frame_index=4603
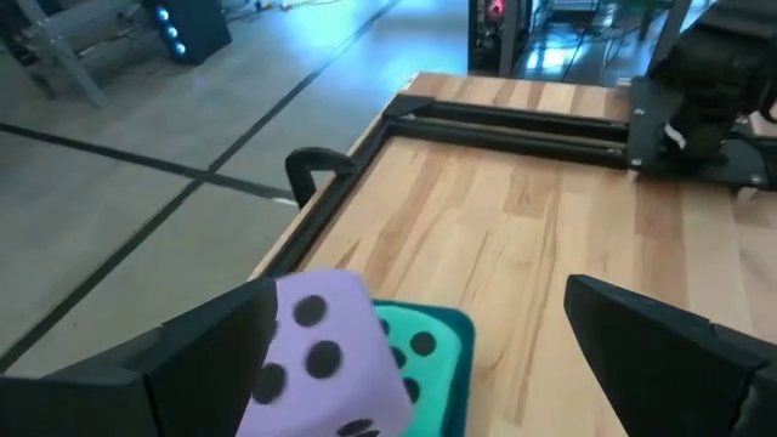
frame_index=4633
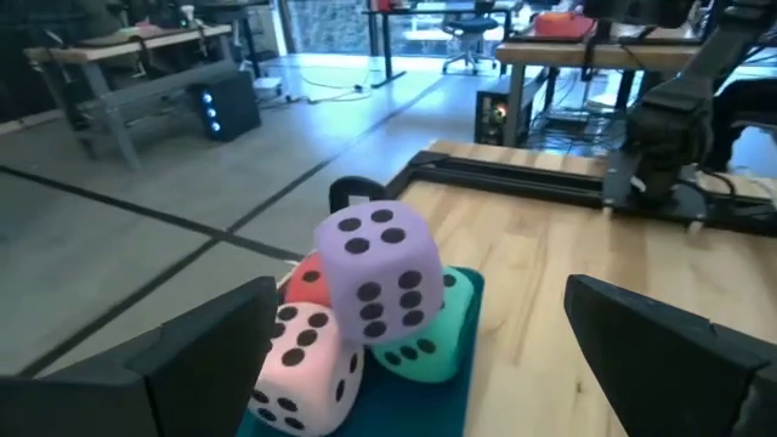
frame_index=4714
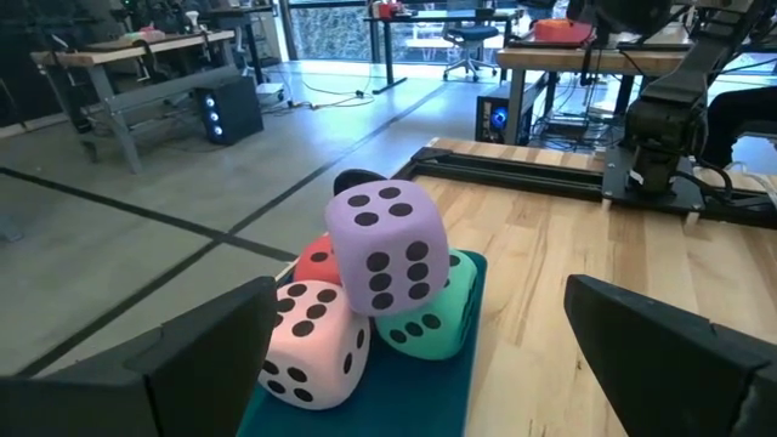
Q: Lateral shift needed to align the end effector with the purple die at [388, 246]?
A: left 0.5 inches
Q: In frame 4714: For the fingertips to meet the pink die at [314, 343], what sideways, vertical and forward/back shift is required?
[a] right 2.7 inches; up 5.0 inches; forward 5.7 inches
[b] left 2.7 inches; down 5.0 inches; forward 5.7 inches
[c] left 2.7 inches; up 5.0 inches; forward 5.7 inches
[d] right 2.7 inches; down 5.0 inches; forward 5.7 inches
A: b
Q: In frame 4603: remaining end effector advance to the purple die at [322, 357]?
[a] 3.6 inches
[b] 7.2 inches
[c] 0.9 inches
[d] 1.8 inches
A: d
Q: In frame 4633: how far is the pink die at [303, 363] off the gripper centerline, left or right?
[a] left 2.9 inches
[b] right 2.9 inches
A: a
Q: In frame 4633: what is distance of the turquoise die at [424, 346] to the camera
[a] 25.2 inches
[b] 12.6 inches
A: b
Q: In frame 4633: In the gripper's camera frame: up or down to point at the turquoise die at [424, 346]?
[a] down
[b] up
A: a
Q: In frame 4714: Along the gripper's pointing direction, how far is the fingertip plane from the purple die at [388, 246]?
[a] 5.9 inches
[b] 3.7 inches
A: a
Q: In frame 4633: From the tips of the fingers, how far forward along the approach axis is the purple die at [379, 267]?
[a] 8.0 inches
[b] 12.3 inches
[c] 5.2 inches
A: c
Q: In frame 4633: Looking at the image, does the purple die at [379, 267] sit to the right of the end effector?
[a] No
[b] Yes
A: a
